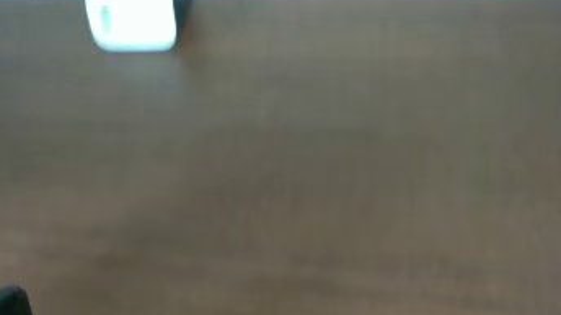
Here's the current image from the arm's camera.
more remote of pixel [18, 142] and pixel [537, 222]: Pixel [18, 142].
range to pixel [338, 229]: 13.6 inches.
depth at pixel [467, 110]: 16.8 inches.
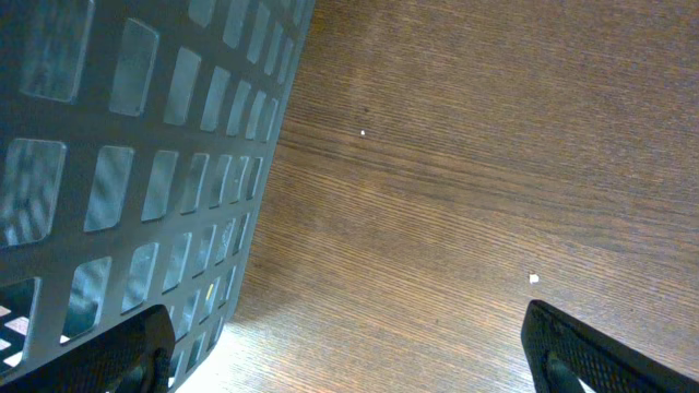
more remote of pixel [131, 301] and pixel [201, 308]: Pixel [201, 308].
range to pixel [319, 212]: 10.7 inches.
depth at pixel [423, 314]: 10.1 inches.
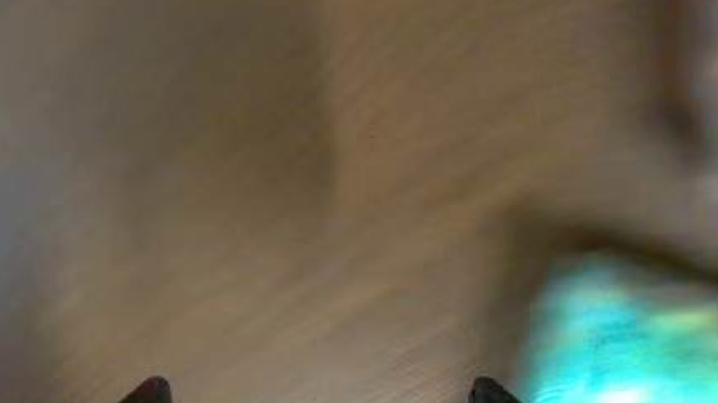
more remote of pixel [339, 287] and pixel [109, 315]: Pixel [109, 315].
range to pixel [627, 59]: 5.4 inches.
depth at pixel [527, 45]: 5.6 inches.
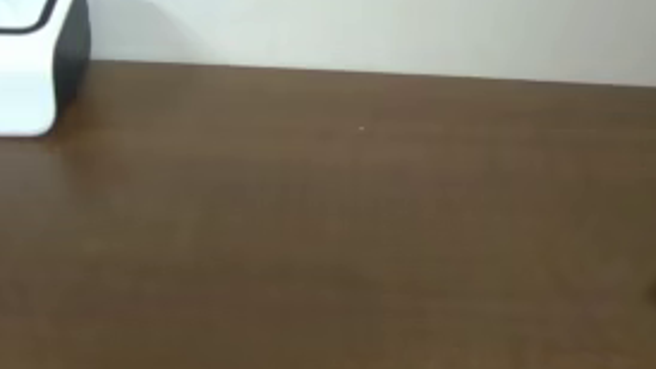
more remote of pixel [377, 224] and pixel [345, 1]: Pixel [345, 1].
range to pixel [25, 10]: 20.8 inches.
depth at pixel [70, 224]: 17.4 inches.
